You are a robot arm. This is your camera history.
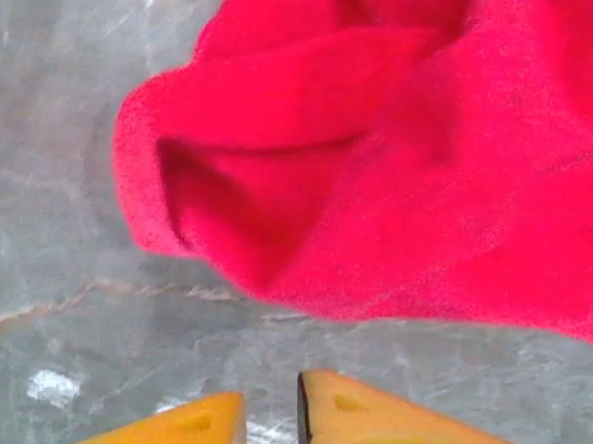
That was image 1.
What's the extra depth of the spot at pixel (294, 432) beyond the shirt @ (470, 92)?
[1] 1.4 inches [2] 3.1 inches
2
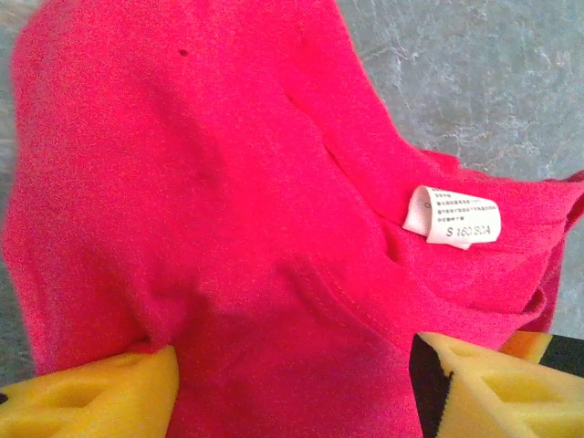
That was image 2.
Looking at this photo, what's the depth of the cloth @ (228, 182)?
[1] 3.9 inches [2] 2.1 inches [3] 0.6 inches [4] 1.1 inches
1
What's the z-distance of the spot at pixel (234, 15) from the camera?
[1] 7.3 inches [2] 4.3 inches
2
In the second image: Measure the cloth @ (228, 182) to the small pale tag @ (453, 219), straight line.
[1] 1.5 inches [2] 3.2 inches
2
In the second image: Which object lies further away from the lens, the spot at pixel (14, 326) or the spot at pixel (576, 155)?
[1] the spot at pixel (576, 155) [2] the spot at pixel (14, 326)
1
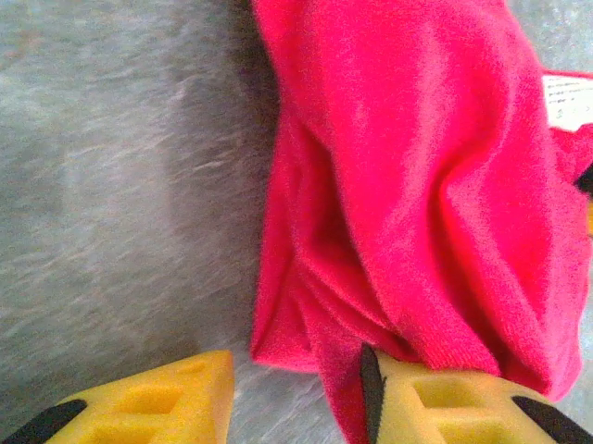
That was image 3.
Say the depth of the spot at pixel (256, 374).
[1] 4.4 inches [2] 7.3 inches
1
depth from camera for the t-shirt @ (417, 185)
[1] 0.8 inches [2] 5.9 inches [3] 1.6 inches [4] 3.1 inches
4
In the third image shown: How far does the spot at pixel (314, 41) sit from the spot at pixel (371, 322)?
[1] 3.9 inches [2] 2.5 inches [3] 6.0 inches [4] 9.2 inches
2
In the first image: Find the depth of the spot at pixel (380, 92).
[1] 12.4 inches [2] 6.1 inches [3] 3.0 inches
2
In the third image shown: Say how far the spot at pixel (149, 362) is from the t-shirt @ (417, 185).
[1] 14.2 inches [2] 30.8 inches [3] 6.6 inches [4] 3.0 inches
4
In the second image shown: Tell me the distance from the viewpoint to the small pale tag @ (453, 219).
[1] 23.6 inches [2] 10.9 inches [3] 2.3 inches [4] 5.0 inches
4
